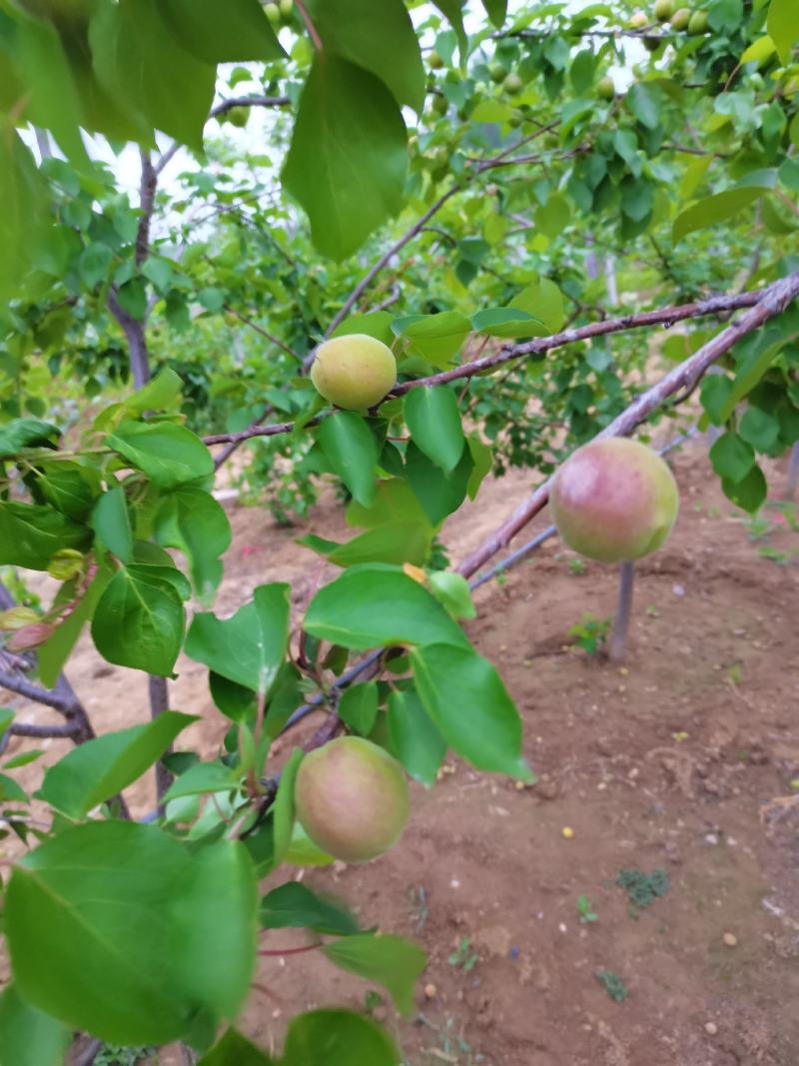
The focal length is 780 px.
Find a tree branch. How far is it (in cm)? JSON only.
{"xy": [535, 348], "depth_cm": 34.9}
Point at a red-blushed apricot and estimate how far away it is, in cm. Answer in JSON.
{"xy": [613, 500], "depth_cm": 31.9}
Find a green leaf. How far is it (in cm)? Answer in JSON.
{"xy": [347, 155], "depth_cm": 25.9}
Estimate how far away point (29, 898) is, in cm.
21.1
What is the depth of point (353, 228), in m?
0.273
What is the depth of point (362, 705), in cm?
28.2
